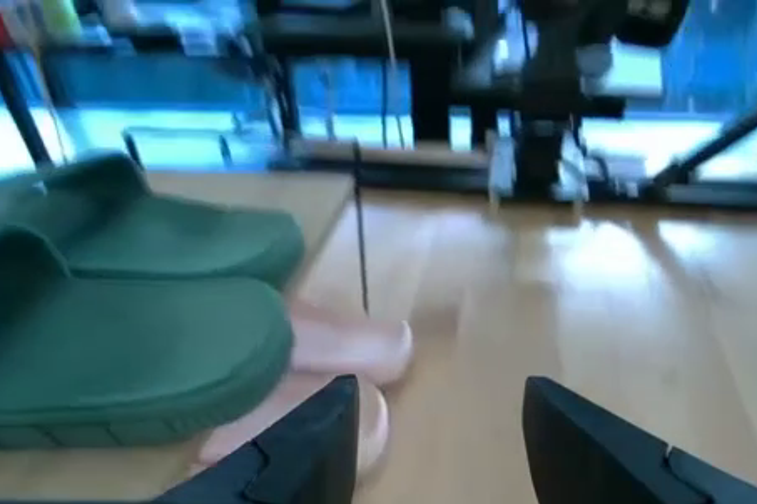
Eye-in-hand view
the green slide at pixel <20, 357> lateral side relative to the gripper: left
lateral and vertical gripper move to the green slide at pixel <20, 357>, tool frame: 6.7 in to the left / 1.7 in down
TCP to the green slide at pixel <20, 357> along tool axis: 4.3 in
